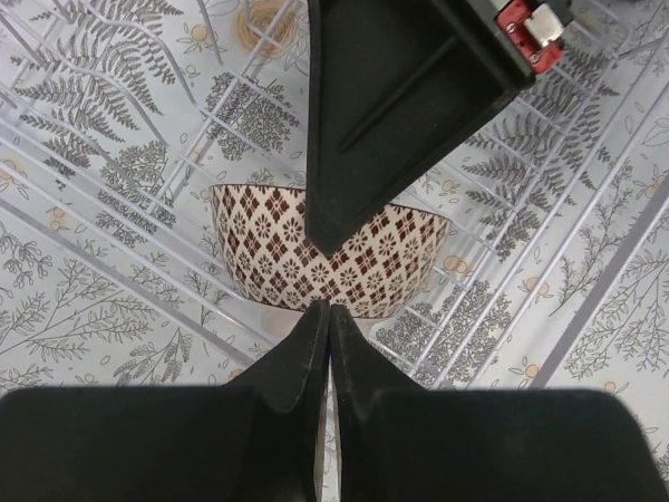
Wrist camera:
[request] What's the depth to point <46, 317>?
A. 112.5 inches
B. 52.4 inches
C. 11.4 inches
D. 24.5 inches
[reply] C
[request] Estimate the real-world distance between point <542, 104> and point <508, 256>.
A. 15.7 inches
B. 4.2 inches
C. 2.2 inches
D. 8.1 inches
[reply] B
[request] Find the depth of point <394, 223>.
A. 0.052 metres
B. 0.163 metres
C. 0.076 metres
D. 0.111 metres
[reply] B
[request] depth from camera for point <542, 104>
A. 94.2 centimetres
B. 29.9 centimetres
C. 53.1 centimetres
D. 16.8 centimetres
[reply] B
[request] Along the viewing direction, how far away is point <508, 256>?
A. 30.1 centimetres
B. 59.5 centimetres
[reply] A
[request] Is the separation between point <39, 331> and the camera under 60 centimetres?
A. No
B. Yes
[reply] B
